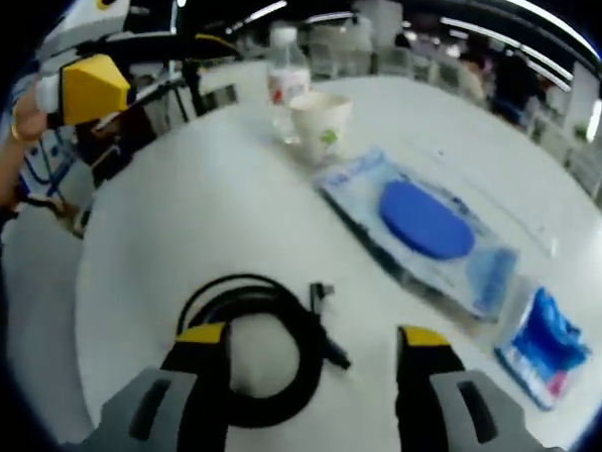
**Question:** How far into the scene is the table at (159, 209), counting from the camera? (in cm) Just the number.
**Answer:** 24.6

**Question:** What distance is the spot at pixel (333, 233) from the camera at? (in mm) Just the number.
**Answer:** 190

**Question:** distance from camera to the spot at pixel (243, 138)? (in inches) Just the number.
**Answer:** 13.5

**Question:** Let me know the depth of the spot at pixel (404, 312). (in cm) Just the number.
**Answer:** 13.5

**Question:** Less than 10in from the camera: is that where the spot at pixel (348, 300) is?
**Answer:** yes

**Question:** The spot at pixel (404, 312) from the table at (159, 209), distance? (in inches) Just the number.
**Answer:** 12.0

